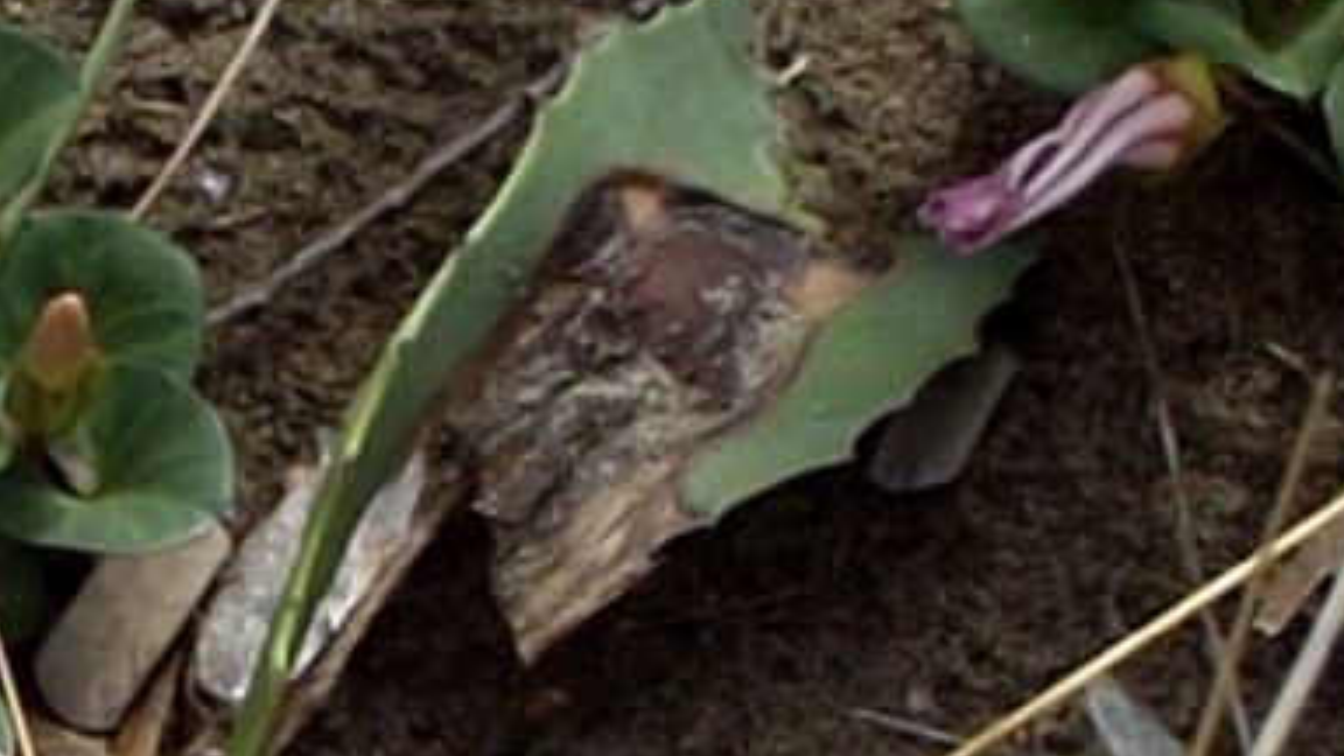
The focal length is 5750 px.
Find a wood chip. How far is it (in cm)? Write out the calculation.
Pixel: (124, 628)
Edges: (50, 708), (215, 530)
Size in the image = sqrt((215 - 50)**2 + (708 - 530)**2) = 243 px
Physical size ~ 2.4 cm
Depth = focal length * physical size / size in the image = 5750 * 2.4 / 243 = 56.8 cm
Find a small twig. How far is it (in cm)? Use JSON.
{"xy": [519, 99], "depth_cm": 58.6}
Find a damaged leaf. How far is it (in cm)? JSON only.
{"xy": [764, 271], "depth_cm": 56.6}
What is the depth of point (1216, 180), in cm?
57.6
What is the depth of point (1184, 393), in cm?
56.5
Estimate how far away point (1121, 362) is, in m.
0.57
